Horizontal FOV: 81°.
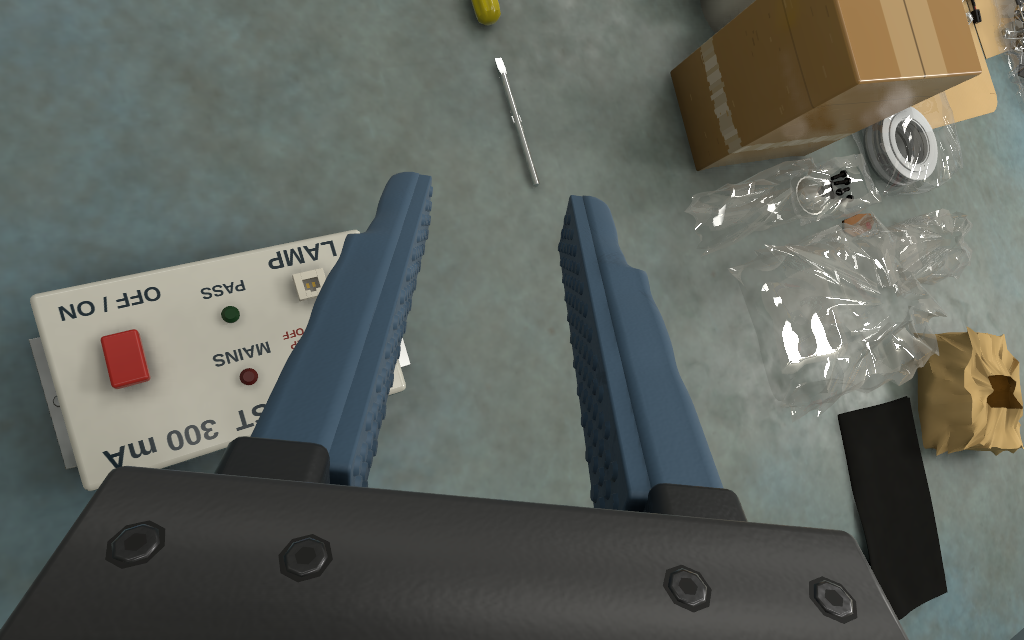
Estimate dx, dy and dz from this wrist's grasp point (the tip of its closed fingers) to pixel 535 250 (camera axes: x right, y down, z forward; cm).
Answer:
(2.3, -2.7, 32.3)

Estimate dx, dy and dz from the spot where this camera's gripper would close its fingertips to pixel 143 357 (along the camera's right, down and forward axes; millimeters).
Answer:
(-197, 50, 159)

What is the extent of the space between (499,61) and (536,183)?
10.7cm

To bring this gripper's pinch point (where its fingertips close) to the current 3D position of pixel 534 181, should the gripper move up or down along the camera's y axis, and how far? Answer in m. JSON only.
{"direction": "up", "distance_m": 0.084}

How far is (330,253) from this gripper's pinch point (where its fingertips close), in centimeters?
23.9

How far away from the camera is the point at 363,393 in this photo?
0.089 metres

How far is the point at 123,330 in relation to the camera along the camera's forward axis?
0.329 meters

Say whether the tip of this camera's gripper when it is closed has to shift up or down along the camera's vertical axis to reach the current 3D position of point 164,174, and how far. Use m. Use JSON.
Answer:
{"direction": "up", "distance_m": 0.066}

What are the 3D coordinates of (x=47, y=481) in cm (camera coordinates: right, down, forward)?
(-27.1, 9.4, 34.8)

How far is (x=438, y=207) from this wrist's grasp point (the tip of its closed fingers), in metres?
0.306

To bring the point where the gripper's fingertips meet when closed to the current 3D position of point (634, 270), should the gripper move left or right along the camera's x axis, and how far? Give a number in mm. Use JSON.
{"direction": "right", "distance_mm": 31}

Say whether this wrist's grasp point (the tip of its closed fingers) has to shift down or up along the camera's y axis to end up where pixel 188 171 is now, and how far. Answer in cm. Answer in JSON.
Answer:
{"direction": "up", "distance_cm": 6.9}

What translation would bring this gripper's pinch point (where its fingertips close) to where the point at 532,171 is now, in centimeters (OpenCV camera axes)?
(2.1, -9.2, 32.5)

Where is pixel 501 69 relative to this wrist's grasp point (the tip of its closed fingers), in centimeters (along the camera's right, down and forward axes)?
(-0.5, -17.7, 32.8)

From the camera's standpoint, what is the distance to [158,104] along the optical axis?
0.397m

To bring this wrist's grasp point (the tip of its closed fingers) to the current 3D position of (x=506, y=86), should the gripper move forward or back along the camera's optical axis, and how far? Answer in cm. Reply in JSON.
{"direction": "forward", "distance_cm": 32.6}

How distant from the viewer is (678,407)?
9.6 cm

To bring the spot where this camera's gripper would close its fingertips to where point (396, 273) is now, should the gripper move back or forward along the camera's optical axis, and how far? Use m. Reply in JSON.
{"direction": "back", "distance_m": 0.048}
